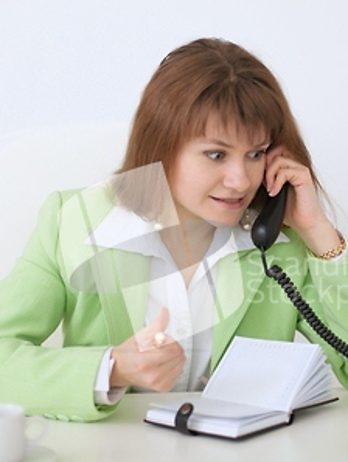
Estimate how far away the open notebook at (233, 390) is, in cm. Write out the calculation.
Edge pixels: (145, 421), (328, 364)
True size ≈ 27.2 cm
Size in the image = sqrt((328 - 145)^2 + (421 - 364)^2) = 192 px
Focal length ≈ 740 px
Depth = focal length * true size / size in the image = 740 * 27.2 / 192 = 104.8 cm
